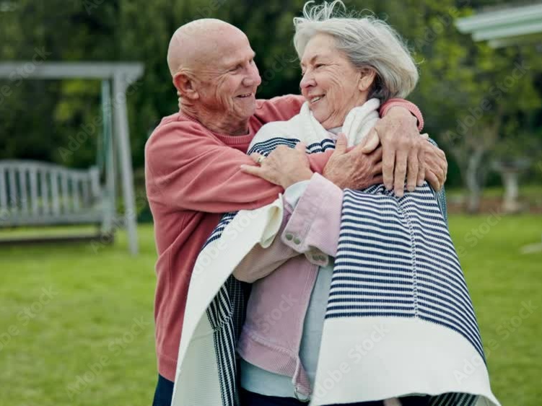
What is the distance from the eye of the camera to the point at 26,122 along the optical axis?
20628 millimetres

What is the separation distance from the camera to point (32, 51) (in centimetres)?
2023

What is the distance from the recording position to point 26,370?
202 inches

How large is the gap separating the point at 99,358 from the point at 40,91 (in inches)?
663

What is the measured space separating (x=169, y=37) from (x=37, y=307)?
1095 centimetres

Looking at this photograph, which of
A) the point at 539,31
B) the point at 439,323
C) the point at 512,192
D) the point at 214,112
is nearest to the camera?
the point at 439,323

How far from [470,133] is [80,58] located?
34.4 ft

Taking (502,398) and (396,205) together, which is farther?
(502,398)

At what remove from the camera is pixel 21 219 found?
9954 mm

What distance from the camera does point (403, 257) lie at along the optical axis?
176cm

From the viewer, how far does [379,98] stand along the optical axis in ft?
6.91

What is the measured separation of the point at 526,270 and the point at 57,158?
48.1 ft

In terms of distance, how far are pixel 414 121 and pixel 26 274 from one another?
7656mm

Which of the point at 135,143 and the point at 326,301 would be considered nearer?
the point at 326,301

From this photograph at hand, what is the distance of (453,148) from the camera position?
55.4 ft

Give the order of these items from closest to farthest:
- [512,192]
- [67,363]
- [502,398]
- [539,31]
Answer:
1. [502,398]
2. [67,363]
3. [539,31]
4. [512,192]

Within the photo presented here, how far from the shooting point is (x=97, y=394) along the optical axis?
4.57m

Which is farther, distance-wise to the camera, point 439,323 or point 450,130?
point 450,130

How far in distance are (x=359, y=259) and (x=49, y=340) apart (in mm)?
4606

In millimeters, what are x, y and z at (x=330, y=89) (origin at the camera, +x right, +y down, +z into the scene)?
(151, -289, 2015)

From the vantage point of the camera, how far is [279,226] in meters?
1.80

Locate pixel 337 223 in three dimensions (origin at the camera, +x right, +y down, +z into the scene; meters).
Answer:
(0.15, 0.05, 1.77)

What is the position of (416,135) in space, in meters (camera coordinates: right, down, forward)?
(0.35, -0.16, 1.92)
